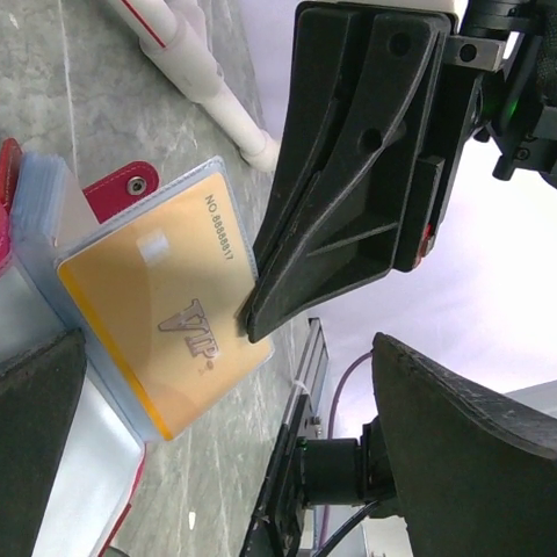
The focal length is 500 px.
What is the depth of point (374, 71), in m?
0.173
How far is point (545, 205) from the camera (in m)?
0.610
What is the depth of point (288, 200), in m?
0.184
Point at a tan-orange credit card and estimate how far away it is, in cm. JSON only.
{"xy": [159, 279], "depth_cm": 14.9}
